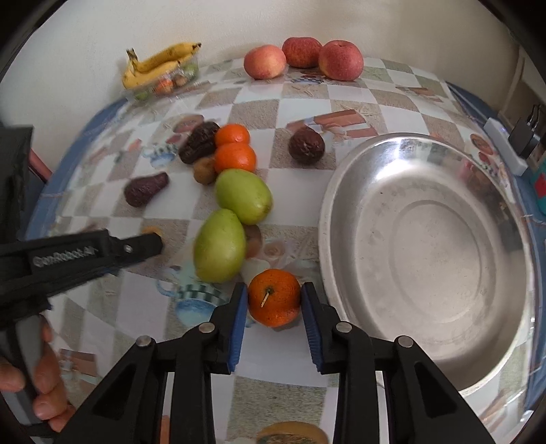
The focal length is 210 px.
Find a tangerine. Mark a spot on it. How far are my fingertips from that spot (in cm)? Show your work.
Where the fingertips would meet: at (273, 292), depth ~ 12.9 cm
Tangerine: at (273, 297), depth ~ 12.2 cm
Forward = object depth - fingertip depth = 12.2 - 12.9 = -0.7 cm
Right of the fingertips ~ 0.0 cm
Down from the fingertips ~ 0.1 cm
Total distance = sqrt(forward**2 + right**2 + down**2) = sqrt((-0.7)**2 + 0.0**2 + 0.1**2) = 0.7 cm
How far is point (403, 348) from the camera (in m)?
0.06
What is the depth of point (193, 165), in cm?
22.5
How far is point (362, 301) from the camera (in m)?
0.14
